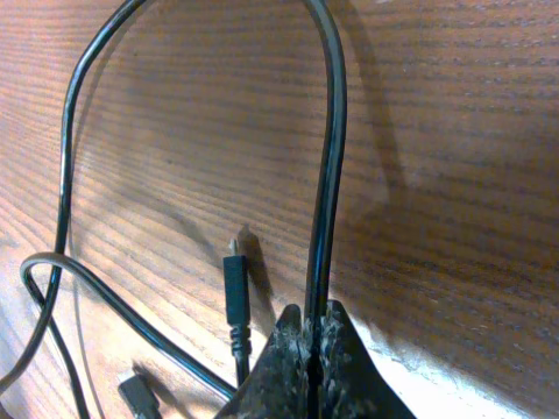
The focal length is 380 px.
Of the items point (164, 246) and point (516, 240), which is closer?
point (516, 240)

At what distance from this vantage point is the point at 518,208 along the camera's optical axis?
0.257 feet

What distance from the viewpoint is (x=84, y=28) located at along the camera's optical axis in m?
0.183

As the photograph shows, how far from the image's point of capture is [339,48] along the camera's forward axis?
0.097 metres

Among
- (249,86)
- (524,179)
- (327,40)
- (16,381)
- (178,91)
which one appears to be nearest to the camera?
(524,179)

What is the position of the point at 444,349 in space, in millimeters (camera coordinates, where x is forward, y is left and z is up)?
(90, -41, -35)

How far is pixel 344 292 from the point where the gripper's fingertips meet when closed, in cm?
2.0

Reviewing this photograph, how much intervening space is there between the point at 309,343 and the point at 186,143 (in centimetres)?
9.4

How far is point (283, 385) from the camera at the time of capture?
0.202 feet

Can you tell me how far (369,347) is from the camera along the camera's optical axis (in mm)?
103

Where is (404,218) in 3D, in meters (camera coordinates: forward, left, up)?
(0.094, -0.032, -0.002)

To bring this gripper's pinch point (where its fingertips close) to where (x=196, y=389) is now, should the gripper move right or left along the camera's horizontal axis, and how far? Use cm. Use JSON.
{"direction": "left", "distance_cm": 3.9}

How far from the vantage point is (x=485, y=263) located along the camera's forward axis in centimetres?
8.3

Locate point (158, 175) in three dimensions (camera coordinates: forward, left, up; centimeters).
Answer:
(15.6, 4.8, 1.4)

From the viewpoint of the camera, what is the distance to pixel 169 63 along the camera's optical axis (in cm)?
14.7

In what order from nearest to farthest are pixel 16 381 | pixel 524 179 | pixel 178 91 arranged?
pixel 524 179, pixel 178 91, pixel 16 381

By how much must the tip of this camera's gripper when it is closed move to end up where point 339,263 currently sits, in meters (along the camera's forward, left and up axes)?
(0.012, -0.011, 0.019)

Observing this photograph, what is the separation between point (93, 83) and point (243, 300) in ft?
0.425

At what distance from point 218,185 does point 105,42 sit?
9.2cm

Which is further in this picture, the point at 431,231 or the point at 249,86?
the point at 249,86

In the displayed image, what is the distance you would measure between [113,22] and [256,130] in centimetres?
9.1

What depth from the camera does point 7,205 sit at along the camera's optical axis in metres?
0.261

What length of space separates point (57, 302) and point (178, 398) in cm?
11.0

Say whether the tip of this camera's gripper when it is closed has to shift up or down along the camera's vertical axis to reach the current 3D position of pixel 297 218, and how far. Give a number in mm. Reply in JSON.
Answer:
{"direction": "up", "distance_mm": 32}

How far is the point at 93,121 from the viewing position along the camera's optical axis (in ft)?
0.604

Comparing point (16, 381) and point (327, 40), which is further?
point (16, 381)

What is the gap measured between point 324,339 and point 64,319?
0.199m
